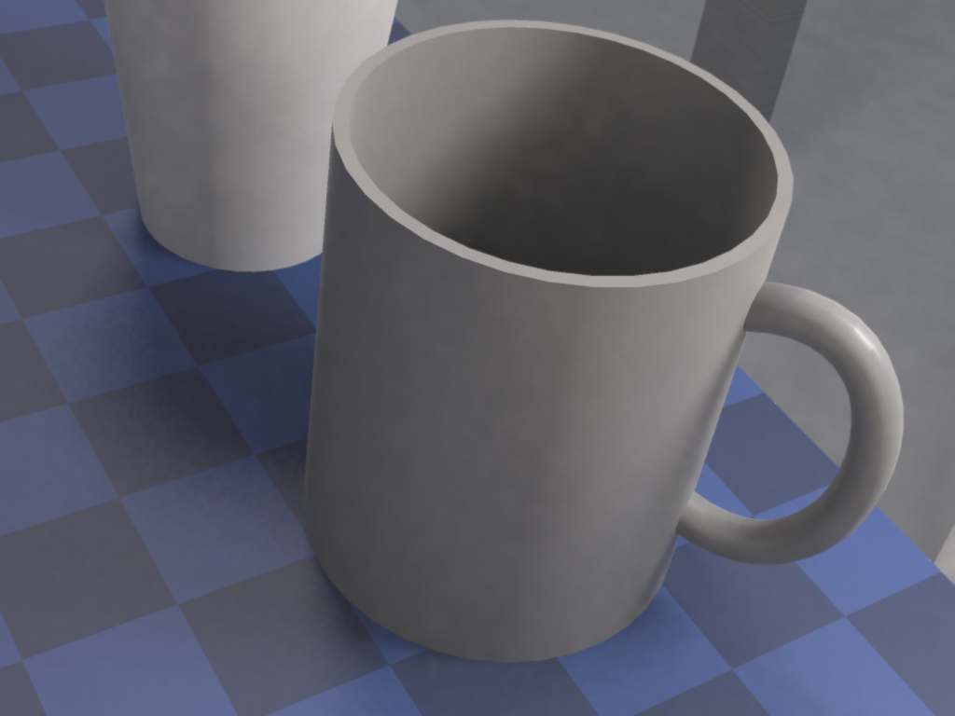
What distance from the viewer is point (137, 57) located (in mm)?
368

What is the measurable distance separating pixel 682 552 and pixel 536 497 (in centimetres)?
7.9

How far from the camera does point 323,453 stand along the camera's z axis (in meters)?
0.32

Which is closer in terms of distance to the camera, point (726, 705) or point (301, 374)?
point (726, 705)

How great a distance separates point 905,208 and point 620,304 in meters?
1.94

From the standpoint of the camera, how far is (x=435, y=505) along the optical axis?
11.62 inches

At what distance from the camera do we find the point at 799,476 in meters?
0.38

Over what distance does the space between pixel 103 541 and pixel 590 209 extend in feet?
0.44

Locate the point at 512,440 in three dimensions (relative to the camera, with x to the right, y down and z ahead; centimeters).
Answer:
(0.7, 1.6, 27.8)

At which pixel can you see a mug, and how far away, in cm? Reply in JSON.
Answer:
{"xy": [538, 388], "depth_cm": 26.9}

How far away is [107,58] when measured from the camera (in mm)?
482

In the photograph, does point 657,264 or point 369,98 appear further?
point 657,264

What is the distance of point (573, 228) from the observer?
350mm

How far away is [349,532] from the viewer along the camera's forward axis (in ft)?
1.04

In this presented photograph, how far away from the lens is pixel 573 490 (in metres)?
0.29

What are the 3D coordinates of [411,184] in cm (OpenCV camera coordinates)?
(-1.5, -3.9, 33.2)

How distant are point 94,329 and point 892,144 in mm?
1999
